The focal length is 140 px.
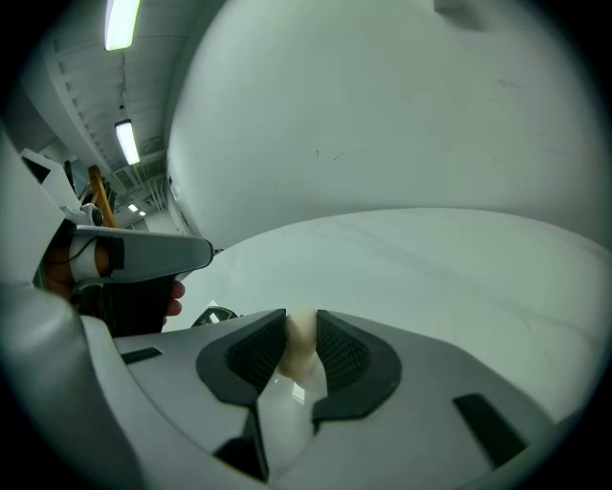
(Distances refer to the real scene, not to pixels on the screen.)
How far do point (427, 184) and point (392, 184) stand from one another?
0.095 meters

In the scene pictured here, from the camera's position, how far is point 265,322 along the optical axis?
0.084 meters

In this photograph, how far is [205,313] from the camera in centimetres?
18.2

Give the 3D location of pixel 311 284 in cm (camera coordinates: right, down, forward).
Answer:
(1.1, 6.8, 21.7)

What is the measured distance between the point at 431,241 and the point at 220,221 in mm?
1468

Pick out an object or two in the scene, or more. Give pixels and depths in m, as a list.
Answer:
- cream makeup sponge [297, 356]: 0.097 m

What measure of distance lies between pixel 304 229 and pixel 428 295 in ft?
1.149

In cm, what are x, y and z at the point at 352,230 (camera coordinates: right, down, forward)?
(11.7, -2.6, 33.6)

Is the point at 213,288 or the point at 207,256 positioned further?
the point at 213,288

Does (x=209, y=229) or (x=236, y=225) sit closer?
(x=236, y=225)

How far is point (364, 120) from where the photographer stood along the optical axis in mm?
307

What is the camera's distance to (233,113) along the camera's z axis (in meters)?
0.544

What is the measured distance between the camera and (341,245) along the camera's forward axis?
291 mm

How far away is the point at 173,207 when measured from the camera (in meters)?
2.769

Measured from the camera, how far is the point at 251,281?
0.886ft

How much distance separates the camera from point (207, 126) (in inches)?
28.35

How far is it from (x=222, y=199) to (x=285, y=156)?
75.5cm

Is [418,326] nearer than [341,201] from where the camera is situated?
Yes
